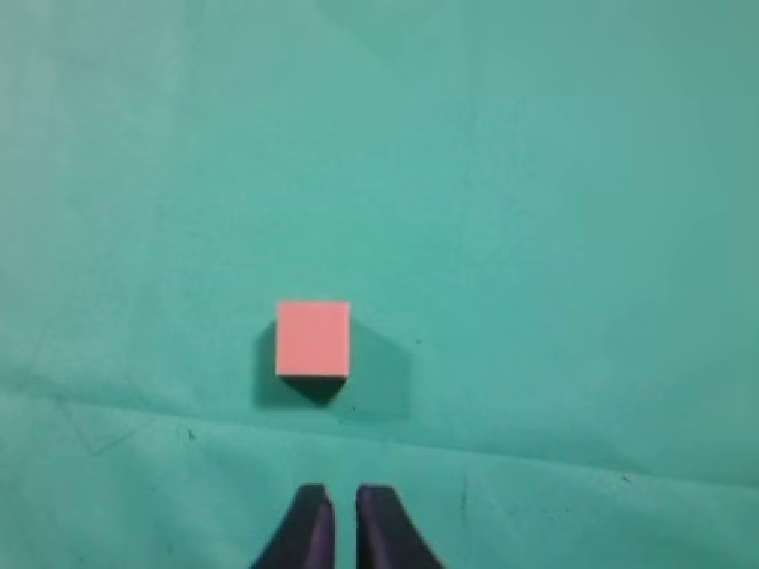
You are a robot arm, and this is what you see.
**Question:** The cube: how wide?
[1] 56 mm
[2] 30 mm
[3] 9 mm
[4] 17 mm
**Answer:** 2

**Question:** How far is the cube from me, looking through this camera?
[1] 176 mm
[2] 529 mm
[3] 305 mm
**Answer:** 3

